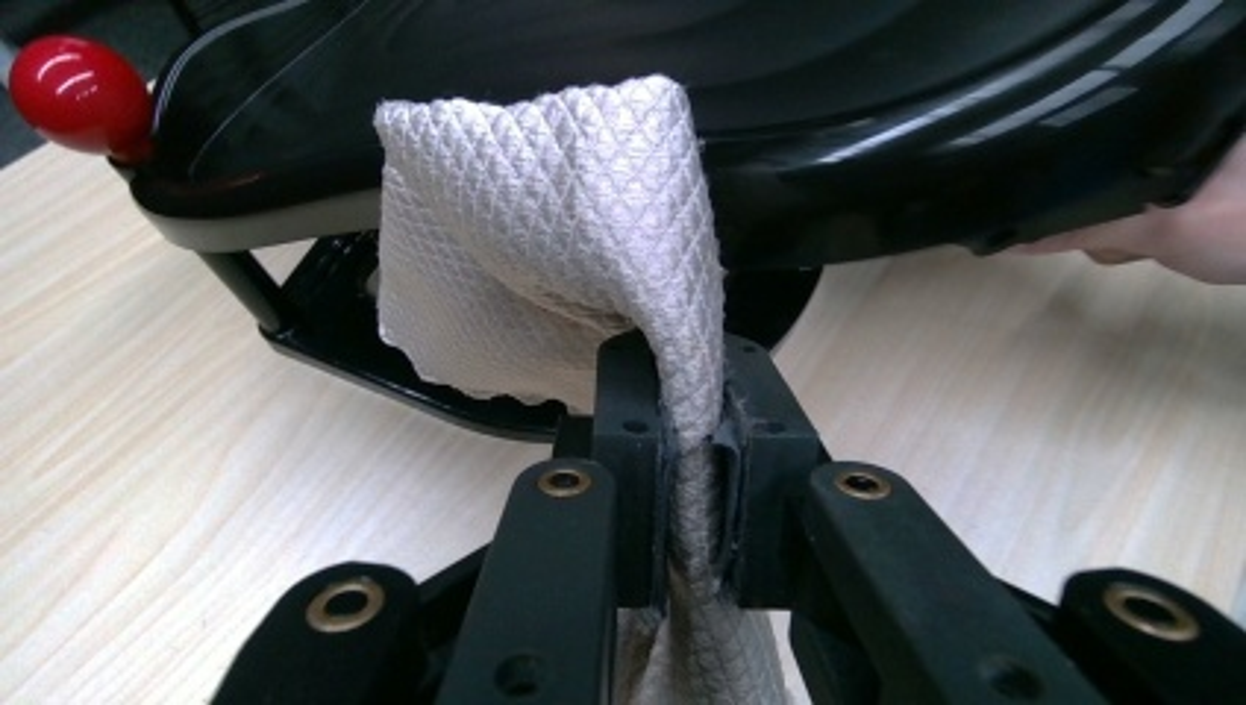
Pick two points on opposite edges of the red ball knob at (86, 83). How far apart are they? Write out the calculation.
Actual size ~ 2.8 cm
Edges: (70, 144), (97, 45)
Size in the image = sqrt((97 - 70)**2 + (144 - 45)**2) = 103 px
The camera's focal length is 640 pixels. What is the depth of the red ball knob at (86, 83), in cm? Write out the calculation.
Depth = focal length * actual size / size in the image = 640 * 2.8 / 103 = 17.4 cm
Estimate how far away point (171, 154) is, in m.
0.200
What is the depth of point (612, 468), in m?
0.078
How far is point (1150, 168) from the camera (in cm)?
11.6
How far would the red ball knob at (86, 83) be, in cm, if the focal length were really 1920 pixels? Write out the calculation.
Depth = focal length * actual size / size in the image = 1920 * 2.8 / 103 = 52.2 cm
